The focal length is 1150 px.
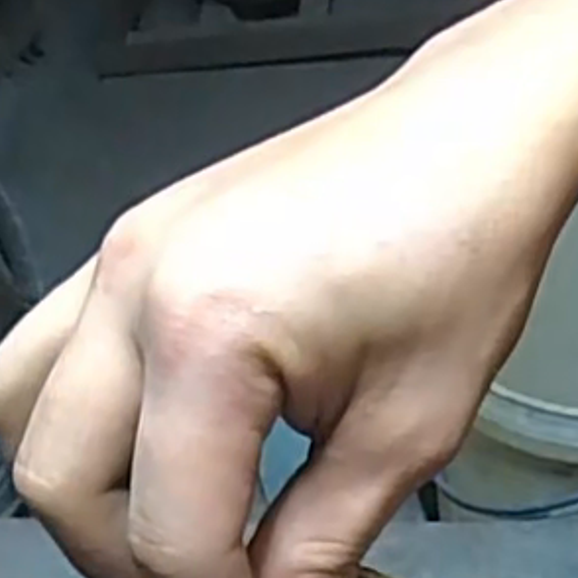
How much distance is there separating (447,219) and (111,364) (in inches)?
2.59

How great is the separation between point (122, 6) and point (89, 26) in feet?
0.195

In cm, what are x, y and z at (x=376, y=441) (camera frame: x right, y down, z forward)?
(1.6, 2.7, 20.7)

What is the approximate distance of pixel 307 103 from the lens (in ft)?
5.649

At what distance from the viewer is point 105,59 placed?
64.10 inches

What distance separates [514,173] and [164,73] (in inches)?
58.91

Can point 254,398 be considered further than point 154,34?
No

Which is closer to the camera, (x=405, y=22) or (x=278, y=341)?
(x=278, y=341)

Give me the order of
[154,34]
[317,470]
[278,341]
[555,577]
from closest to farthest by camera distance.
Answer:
[278,341], [317,470], [555,577], [154,34]

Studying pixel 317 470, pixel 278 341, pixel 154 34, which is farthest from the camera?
pixel 154 34

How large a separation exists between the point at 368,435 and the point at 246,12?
1.538 m

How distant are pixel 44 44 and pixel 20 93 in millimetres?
82

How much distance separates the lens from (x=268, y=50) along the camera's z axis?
1627 mm

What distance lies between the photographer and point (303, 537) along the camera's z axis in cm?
21.4

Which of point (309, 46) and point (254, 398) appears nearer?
point (254, 398)

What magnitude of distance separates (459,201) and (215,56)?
1461mm

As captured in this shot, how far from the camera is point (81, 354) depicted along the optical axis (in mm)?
209

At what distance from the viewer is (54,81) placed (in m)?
1.731

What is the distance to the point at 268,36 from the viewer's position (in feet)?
5.315

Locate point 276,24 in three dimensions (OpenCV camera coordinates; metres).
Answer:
(-0.018, -0.376, 1.626)

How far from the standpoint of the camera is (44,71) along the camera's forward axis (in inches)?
67.82

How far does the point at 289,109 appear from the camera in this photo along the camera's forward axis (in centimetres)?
173.7

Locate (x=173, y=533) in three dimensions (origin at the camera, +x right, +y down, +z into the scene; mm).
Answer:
(-19, 41, 193)
